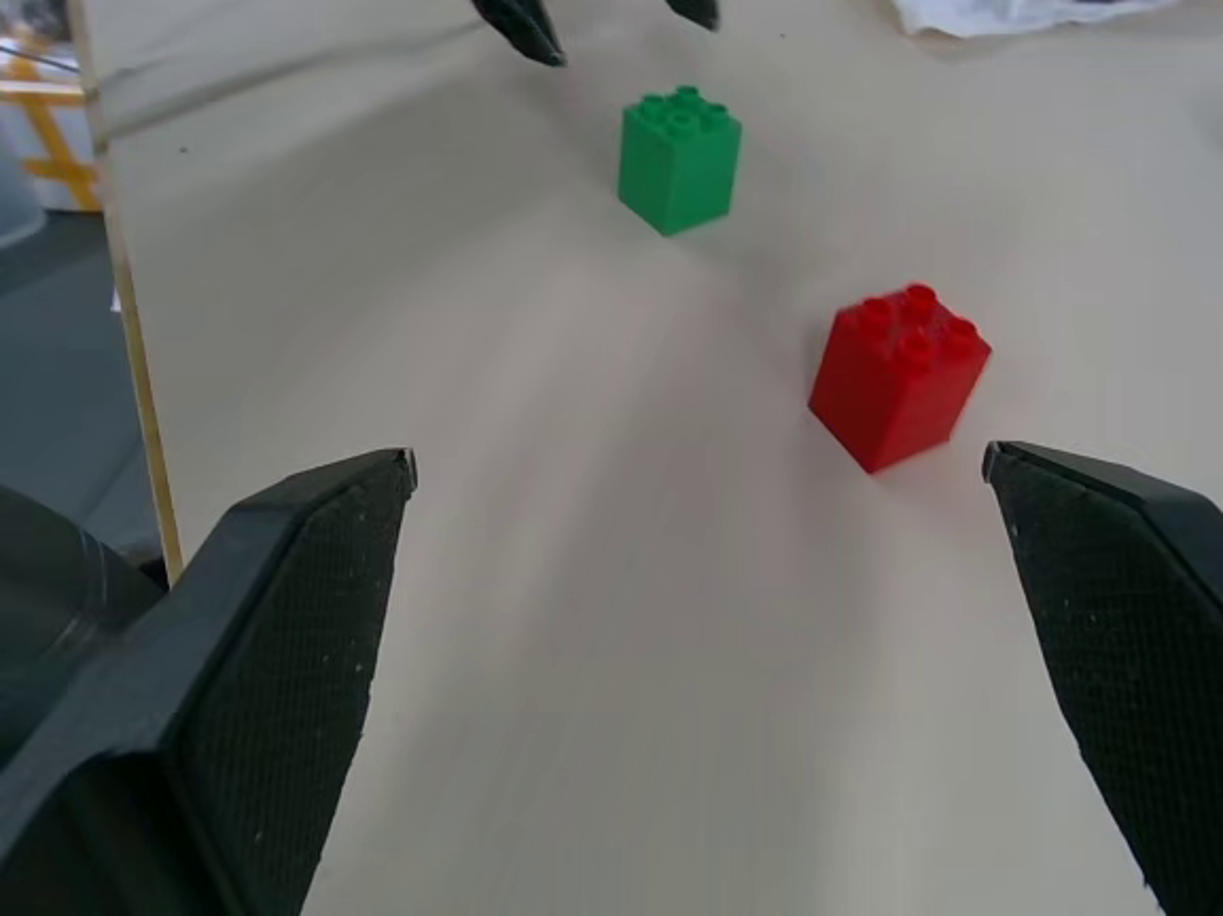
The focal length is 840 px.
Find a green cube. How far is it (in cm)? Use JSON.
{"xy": [681, 141], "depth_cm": 28.7}
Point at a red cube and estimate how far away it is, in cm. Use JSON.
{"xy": [901, 365], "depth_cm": 21.5}
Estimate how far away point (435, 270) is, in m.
0.284
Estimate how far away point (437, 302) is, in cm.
27.3
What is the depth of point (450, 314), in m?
0.269
